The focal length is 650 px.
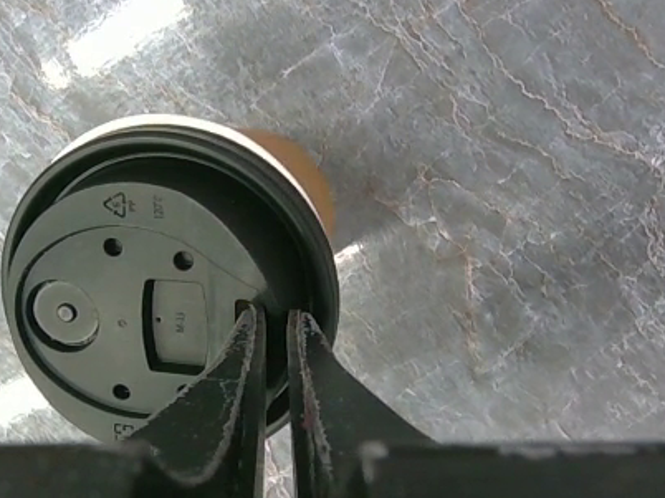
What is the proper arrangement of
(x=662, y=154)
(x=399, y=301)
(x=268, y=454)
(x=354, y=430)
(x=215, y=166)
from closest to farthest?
(x=354, y=430) → (x=215, y=166) → (x=662, y=154) → (x=399, y=301) → (x=268, y=454)

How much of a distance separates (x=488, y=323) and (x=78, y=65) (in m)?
0.191

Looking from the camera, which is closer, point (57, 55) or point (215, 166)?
point (215, 166)

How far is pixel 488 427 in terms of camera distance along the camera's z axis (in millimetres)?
268

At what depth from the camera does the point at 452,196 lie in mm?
244

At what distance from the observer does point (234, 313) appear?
14.7 centimetres

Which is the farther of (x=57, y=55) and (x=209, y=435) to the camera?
(x=57, y=55)

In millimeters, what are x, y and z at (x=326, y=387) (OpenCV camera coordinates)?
(-1, 21, 98)

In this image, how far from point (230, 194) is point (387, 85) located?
0.366ft

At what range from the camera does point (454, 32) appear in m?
0.229

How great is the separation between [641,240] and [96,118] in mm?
212

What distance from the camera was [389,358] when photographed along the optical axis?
10.45 inches

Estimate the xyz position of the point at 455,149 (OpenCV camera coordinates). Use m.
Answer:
(0.045, -0.036, 0.240)

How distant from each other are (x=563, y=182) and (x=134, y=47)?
169mm

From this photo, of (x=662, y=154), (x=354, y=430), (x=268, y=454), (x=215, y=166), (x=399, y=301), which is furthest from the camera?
(x=268, y=454)

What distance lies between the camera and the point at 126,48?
0.246 meters

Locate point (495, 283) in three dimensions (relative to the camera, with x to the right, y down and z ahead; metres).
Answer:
(0.062, 0.013, 0.251)

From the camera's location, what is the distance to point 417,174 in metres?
0.244

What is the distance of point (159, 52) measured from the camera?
0.244m

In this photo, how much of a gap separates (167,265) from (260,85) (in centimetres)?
11.9

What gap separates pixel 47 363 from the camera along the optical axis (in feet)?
0.540

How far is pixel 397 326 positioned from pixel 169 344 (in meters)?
0.125

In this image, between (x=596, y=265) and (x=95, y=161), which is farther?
(x=596, y=265)
